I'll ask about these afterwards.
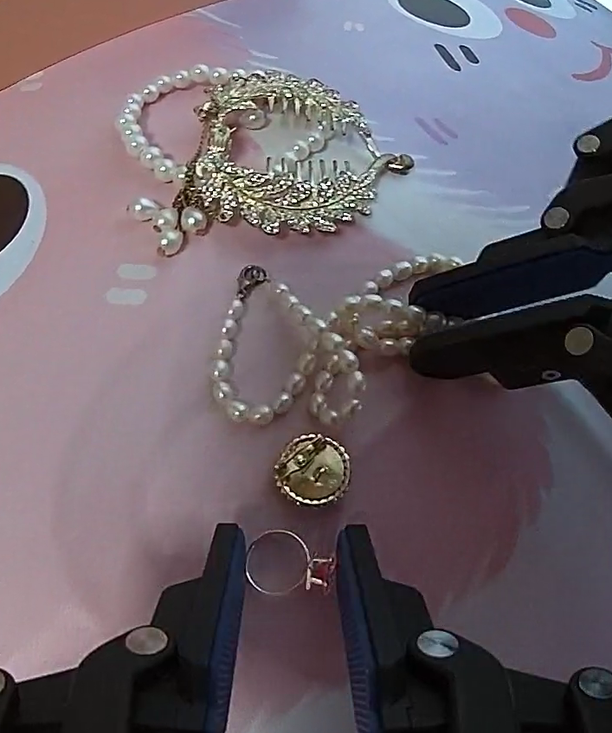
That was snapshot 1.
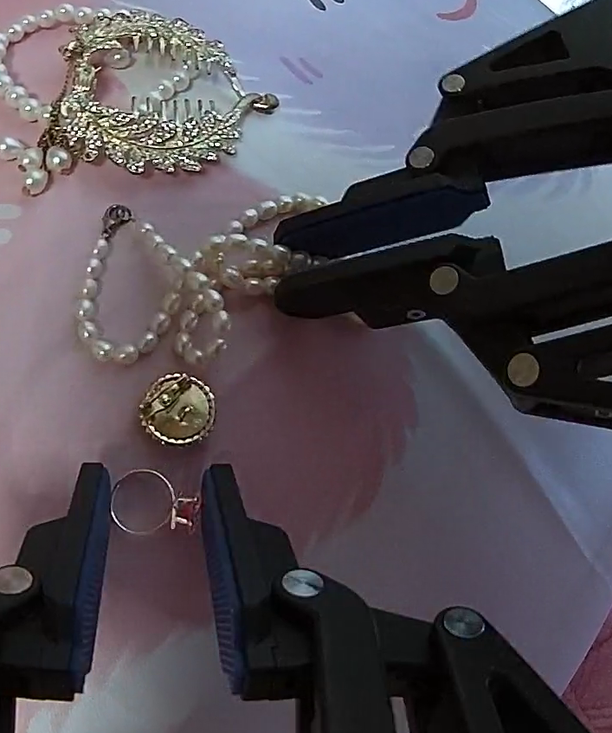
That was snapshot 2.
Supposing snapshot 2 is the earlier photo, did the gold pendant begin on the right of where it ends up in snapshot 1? no
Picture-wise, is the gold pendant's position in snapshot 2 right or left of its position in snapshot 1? left
